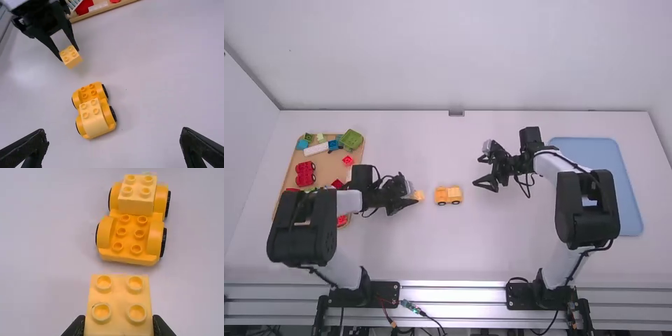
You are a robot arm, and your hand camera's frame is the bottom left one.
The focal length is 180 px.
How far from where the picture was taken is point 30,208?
0.751 ft

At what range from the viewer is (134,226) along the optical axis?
0.167 m

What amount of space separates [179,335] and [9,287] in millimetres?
157

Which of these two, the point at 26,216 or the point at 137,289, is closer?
the point at 137,289

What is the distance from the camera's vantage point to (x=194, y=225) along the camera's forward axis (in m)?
0.188

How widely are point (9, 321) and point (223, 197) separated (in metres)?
0.250

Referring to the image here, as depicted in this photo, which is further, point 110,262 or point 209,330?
point 110,262

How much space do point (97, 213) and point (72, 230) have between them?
3.5 cm

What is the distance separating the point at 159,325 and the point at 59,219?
172 mm

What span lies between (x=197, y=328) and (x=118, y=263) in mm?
85

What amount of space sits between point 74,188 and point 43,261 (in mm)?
107

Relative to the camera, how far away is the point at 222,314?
140mm

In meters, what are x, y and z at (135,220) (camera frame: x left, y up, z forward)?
(-0.022, 0.029, 0.171)

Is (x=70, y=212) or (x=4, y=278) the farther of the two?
(x=70, y=212)

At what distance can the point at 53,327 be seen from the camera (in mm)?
150

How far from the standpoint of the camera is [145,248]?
154mm

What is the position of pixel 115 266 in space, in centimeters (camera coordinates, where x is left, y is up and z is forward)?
(-0.3, -1.4, 17.3)

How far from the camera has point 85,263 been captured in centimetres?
17.9

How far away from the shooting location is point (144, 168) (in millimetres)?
244

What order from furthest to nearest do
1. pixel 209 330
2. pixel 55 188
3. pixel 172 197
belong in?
pixel 55 188, pixel 172 197, pixel 209 330

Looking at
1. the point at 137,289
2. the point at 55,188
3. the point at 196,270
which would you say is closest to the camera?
the point at 137,289

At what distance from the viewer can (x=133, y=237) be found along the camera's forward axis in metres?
0.161

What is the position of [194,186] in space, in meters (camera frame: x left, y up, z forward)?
(-0.098, 0.077, 0.218)
